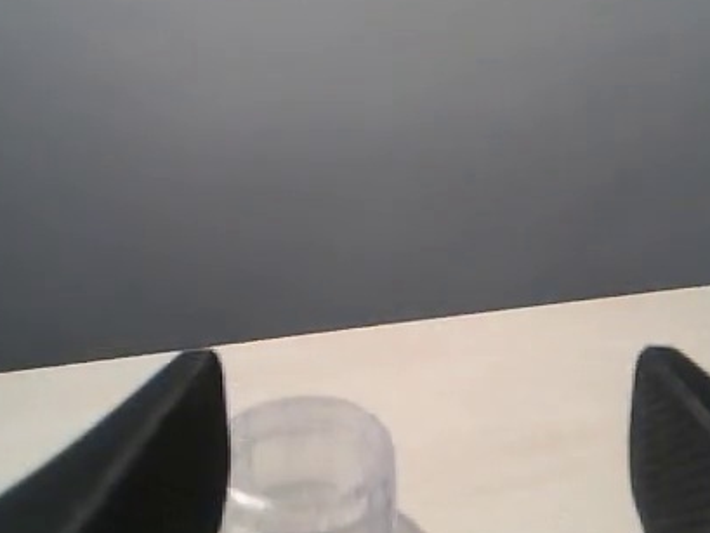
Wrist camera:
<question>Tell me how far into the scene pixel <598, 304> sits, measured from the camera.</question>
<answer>71.7cm.</answer>
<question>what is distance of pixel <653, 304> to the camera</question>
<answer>71.6cm.</answer>
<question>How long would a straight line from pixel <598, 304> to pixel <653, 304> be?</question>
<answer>4.8cm.</answer>
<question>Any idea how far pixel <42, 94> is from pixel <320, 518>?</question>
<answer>77.3cm.</answer>
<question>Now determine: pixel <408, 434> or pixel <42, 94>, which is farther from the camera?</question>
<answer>Pixel <42, 94>.</answer>
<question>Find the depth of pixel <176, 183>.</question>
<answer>91.4cm.</answer>
